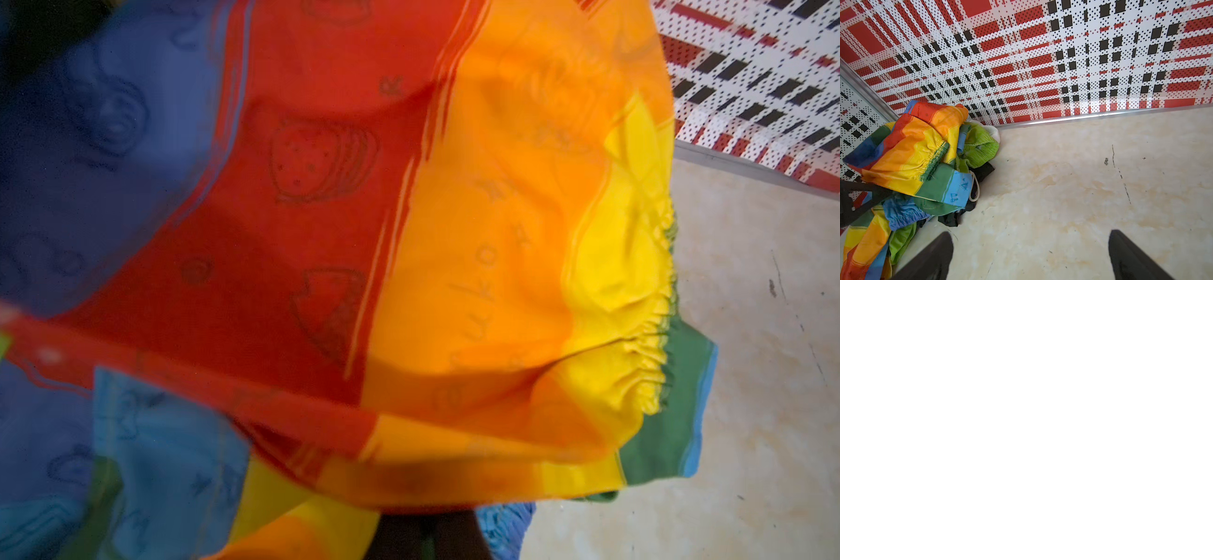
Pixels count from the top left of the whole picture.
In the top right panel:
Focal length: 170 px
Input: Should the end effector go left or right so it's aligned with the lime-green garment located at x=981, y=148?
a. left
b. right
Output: a
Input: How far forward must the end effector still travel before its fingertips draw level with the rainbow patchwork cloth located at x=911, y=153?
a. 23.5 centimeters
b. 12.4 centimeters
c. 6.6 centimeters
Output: a
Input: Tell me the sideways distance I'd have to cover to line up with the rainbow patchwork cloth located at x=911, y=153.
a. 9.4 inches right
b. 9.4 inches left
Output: b
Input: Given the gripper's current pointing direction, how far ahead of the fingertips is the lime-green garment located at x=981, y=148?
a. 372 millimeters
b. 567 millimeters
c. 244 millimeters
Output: a
